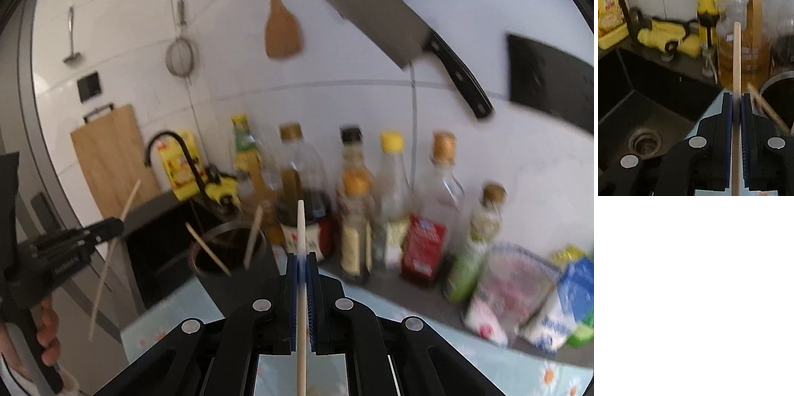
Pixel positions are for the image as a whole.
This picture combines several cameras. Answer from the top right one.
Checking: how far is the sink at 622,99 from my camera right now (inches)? Around 30.0 in.
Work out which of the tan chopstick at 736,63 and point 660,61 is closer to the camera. The tan chopstick at 736,63.
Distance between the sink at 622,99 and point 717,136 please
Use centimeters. Around 72.6 cm.
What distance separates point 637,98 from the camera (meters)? Around 0.767 m.
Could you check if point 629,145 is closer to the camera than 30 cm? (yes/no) No.
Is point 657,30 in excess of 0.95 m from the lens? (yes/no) No.
